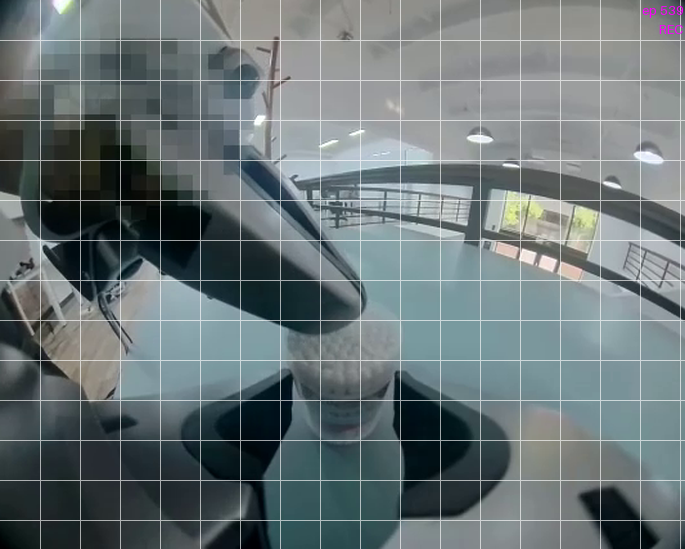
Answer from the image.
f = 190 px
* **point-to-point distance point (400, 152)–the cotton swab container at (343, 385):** 18.7 feet.
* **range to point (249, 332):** 0.7 feet.
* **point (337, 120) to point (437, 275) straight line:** 14.5 feet.
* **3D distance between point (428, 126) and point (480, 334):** 17.8 feet.
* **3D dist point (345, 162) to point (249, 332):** 17.1 feet.
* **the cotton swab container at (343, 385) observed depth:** 0.2 feet.
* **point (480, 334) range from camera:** 0.7 feet.
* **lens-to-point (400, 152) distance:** 14.7 feet.
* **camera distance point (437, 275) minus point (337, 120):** -10.0 feet.
